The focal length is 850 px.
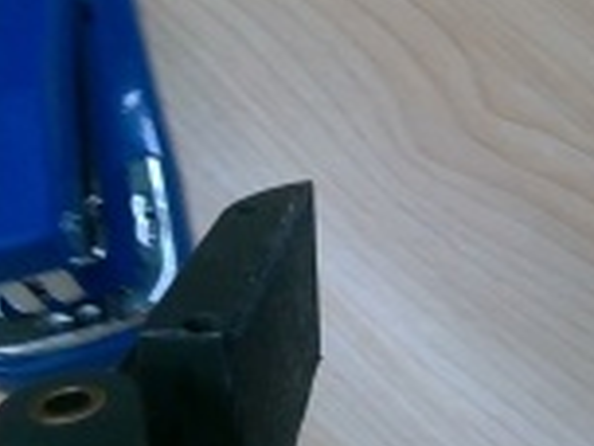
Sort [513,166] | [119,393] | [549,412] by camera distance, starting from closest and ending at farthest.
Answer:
[119,393] → [549,412] → [513,166]

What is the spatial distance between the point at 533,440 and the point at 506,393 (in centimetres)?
1.3

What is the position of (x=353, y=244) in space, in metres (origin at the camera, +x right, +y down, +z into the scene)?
(0.016, 0.006, 0.231)

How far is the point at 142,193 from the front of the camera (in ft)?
0.762

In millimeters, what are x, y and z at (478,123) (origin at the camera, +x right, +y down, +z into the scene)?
(53, -29, 243)

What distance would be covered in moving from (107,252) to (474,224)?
0.094 metres

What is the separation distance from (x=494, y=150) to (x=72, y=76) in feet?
0.377

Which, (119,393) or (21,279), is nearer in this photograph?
(119,393)

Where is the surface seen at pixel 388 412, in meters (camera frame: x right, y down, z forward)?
(0.023, 0.046, 0.207)

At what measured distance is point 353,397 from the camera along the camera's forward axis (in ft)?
0.691

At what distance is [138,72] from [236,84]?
0.028 m

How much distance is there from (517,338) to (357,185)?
2.45 inches

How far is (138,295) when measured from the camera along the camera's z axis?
21.8 cm

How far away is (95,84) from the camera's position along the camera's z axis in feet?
0.815

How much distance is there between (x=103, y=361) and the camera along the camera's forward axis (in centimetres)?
21.2

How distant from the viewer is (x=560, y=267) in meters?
0.218

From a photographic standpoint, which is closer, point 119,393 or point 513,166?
point 119,393

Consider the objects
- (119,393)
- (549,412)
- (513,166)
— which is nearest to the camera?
(119,393)

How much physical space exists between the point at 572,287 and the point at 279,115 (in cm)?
9.9

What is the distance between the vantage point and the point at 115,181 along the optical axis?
23.2cm

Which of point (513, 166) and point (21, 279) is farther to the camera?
point (513, 166)

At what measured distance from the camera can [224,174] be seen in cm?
24.8

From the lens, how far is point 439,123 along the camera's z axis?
0.804ft
